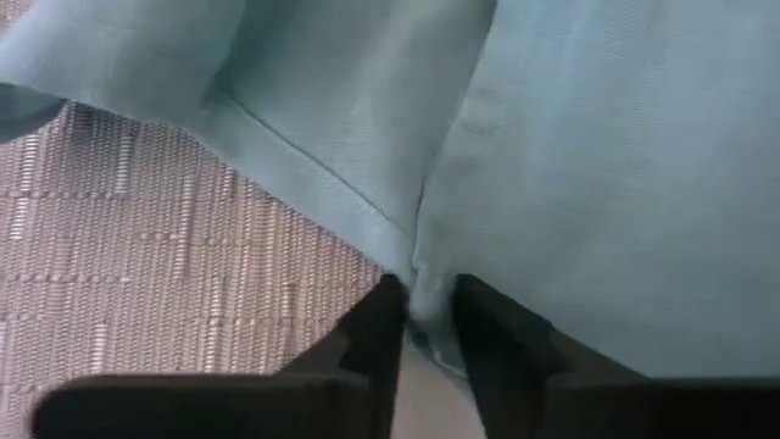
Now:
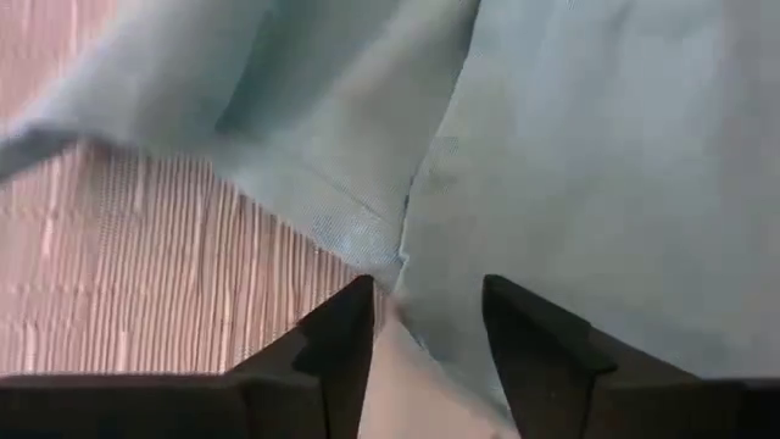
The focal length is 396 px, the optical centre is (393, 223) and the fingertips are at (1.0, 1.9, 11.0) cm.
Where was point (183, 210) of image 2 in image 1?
[169, 189]
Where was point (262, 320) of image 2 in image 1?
[253, 314]
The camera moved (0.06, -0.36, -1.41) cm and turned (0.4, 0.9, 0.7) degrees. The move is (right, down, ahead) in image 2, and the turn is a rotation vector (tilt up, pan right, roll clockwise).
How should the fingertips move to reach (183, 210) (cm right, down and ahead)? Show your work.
In image 1: (169, 189)
Lens distortion: small
With the camera's turn undone = (169, 189) rotated by (-0.4, -0.9, -0.7) degrees = (160, 194)
Shift in x = 160 − 183 = -23 px
Pixels from centre = 160 − 393 = -233 px
Depth = (focal length × move right − pixels from centre × move ahead) ÷ shift = (396 × 0.06 − (-233) × (-1.41)) ÷ (-23) = (23.76 − 328.53) ÷ (-23) = -304.77 ÷ (-23) = 13.3 cm
Right of the camera = (x − centre x) × depth ÷ focal length = (183 − 393) × 13.3 ÷ 396 = -7.1 cm
Down from the camera = (y − centre y) × depth ÷ focal length = (210 − 223) × 13.3 ÷ 396 = -0.4 cm
Offset = (right, down, depth) − fingertips = (-7.1, -0.4, 13.3) − (1.0, 1.9, 11.0) = (-8.1, -2.3, 2.3) cm
Would the fingertips close on that exact spot? no
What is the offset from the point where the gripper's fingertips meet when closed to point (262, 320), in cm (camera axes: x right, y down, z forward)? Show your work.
In image 1: (253, 314)
Lens distortion: small
With the camera's turn undone = (253, 314) rotated by (-0.4, -0.9, -0.7) degrees = (247, 319)
Shift in x = 247 − 262 = -15 px
Pixels from centre = 247 − 393 = -146 px
Depth = (focal length × move right − pixels from centre × move ahead) ÷ shift = (396 × 0.06 − (-146) × (-1.41)) ÷ (-15) = (23.76 − 205.86) ÷ (-15) = -182.1 ÷ (-15) = 12.1 cm
Right of the camera = (x − centre x) × depth ÷ focal length = (262 − 393) × 12.1 ÷ 396 = -4.0 cm
Down from the camera = (y − centre y) × depth ÷ focal length = (320 − 223) × 12.1 ÷ 396 = 3.0 cm
Offset = (right, down, depth) − fingertips = (-4.0, 3.0, 12.1) − (1.0, 1.9, 11.0) = (-5.0, 1.1, 1.1) cm
Would the fingertips close on that exact spot? no
